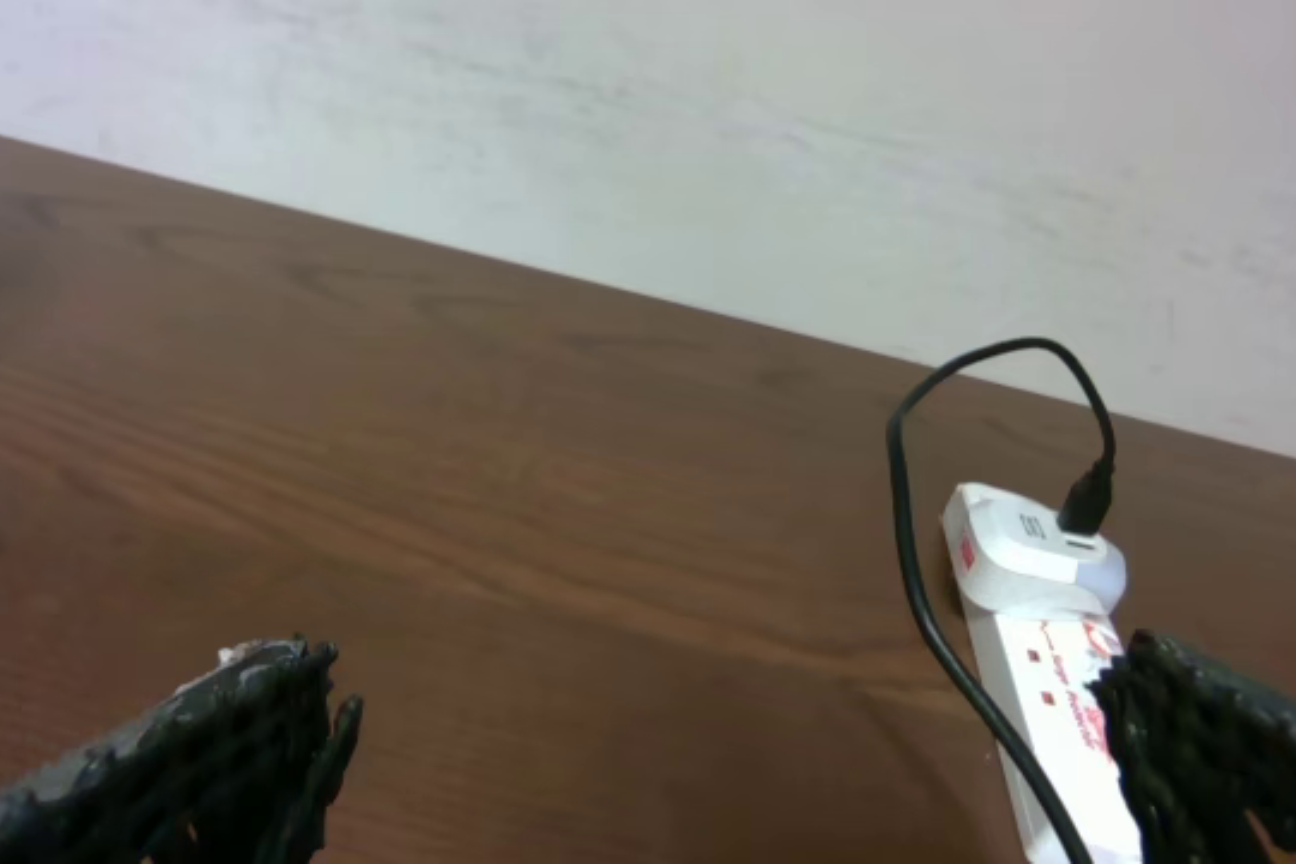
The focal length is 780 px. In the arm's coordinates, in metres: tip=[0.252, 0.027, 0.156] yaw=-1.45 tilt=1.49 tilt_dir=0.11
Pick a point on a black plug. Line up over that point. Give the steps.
Black plug: pixel (1088, 500)
Spot straight below the gripper: below the image
Offset right in the image ≈ 0.181 m
Offset up in the image ≈ 0.211 m
Image right, in the arm's axes = (cos(yaw), sin(yaw)) = (cos(-1.45), sin(-1.45)) = (0.121, -0.993)
Image up, in the arm's axes = (-sin(yaw), cos(yaw)) = (0.993, 0.121)
Move = offset right × image right + offset up × image up = 0.181 × (0.121, -0.993) + 0.211 × (0.993, 0.121) = (0.231, -0.154) m
Goal = tip + move = (0.252, 0.027) + (0.231, -0.154) = (0.483, -0.127) m
Length of the move = √(0.231² + (-0.154)²) = 0.278 m
Lined up before moving (within 0.02 m)? 0.278 ≥ 0.02, so no
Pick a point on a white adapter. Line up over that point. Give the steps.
White adapter: pixel (1040, 574)
Spot straight below the gripper: below the image
Offset right in the image ≈ 0.161 m
Offset up in the image ≈ 0.189 m
Image right, in the arm's axes = (cos(yaw), sin(yaw)) = (cos(-1.45), sin(-1.45)) = (0.121, -0.993)
Image up, in the arm's axes = (-sin(yaw), cos(yaw)) = (0.993, 0.121)
Move = offset right × image right + offset up × image up = 0.161 × (0.121, -0.993) + 0.189 × (0.993, 0.121) = (0.207, -0.137) m
Goal = tip + move = (0.252, 0.027) + (0.207, -0.137) = (0.459, -0.110) m
Length of the move = √(0.207² + (-0.137)²) = 0.248 m
Lined up before moving (within 0.02 m)? 0.248 ≥ 0.02, so no
